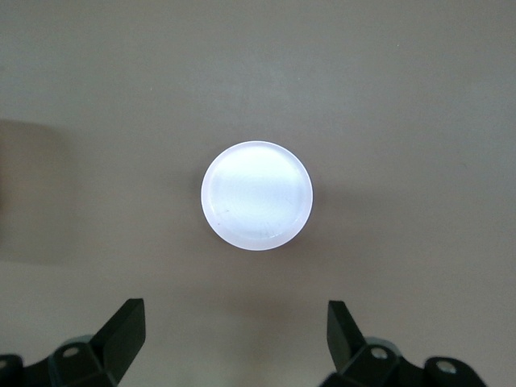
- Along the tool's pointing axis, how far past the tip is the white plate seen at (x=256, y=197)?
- 37.6 cm in the pointing direction.
